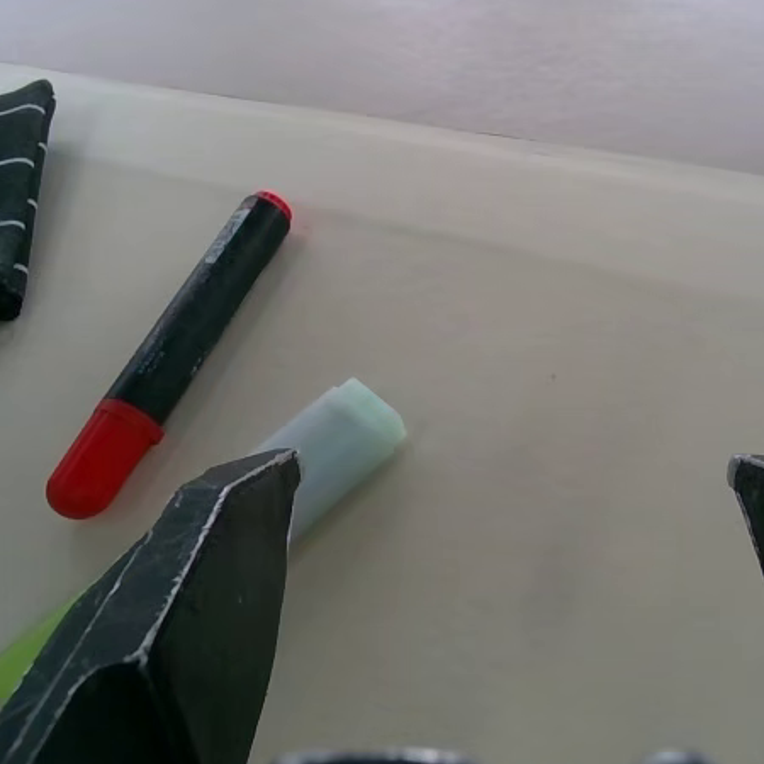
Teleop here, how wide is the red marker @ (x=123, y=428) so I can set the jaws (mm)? 17 mm
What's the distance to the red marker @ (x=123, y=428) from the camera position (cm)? 18.4 cm
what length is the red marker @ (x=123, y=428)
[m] 0.118 m
